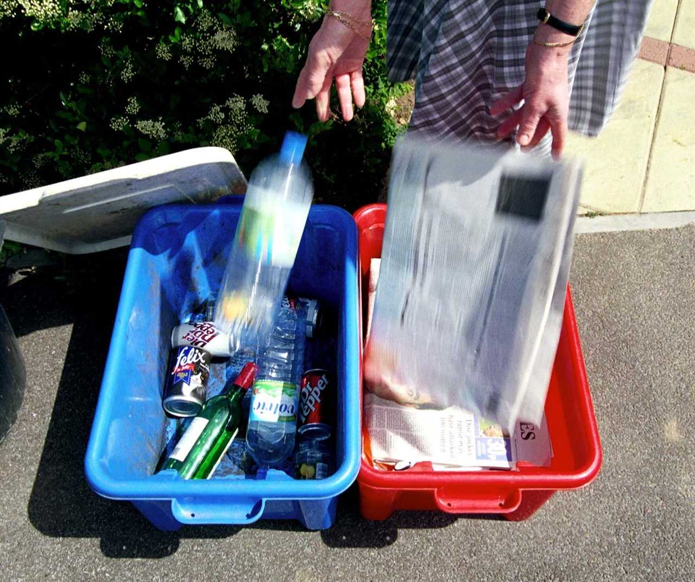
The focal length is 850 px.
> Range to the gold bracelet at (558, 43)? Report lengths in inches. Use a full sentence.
In this image, the depth of the gold bracelet at (558, 43) is roughly 38.9 in.
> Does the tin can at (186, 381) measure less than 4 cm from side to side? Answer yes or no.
No.
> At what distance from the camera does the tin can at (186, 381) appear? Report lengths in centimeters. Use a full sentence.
Seen from the camera, the tin can at (186, 381) lies at a depth of 132.5 cm.
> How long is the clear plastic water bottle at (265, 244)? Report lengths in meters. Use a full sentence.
The longest side of the clear plastic water bottle at (265, 244) is approximately 0.350 m.
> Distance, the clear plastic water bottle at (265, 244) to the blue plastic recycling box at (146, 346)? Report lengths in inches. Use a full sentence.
The clear plastic water bottle at (265, 244) and the blue plastic recycling box at (146, 346) sit about 9.6 in from each other.
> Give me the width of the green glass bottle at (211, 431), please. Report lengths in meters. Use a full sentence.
The span of the green glass bottle at (211, 431) from edge to edge is 0.067 m.
